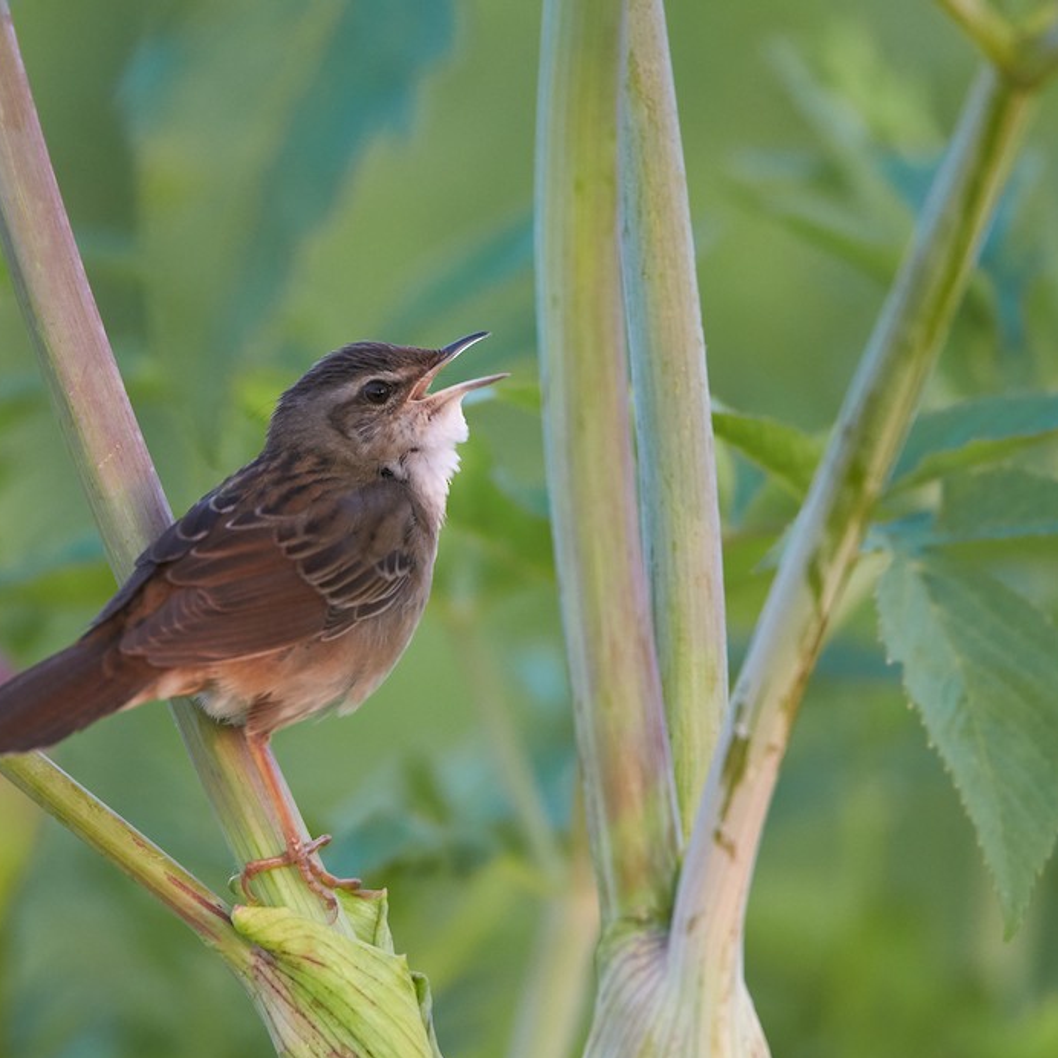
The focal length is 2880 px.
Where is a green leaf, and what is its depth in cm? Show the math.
Position in the image: (989, 708)
Opposite edges: (930, 554), (1026, 907)
Apparent size = √((1026 - 930)² + (907 - 554)²) = 366 px
Actual size ≈ 6.2 cm
Depth = focal length · actual size / apparent size = 2880 · 6.2 / 366 = 48.8 cm
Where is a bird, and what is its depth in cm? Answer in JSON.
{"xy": [269, 575], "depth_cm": 63.3}
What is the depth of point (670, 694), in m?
0.490
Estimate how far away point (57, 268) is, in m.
0.481
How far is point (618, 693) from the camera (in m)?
0.472
